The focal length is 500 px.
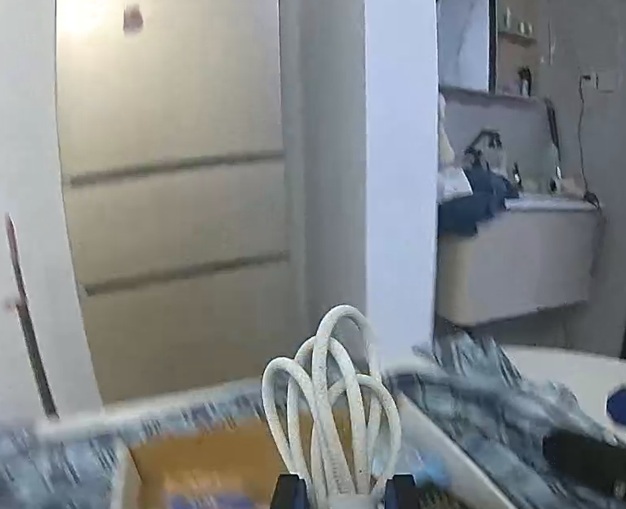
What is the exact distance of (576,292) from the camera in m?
1.827

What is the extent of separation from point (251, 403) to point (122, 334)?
755 millimetres

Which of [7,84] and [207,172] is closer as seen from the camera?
[207,172]

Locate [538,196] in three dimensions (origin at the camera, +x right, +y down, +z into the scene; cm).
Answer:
(86.2, -25.3, 180.7)

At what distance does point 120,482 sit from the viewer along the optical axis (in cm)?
30.9

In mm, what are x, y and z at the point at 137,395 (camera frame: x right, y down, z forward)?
(-444, 336, 1169)

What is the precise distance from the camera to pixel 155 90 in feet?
3.489

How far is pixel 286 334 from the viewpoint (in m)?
1.285

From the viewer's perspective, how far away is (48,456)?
396 millimetres

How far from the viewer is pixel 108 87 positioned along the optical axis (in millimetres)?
1021

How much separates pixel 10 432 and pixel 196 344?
0.783 meters

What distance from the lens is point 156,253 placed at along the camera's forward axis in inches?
44.60

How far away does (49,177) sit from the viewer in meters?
1.448

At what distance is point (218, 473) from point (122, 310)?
0.831 meters

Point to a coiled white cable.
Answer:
(342, 462)

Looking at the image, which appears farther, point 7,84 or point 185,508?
point 7,84

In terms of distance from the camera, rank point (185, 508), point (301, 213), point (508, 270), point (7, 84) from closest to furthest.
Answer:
1. point (185, 508)
2. point (7, 84)
3. point (508, 270)
4. point (301, 213)

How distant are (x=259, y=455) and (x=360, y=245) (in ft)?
3.665
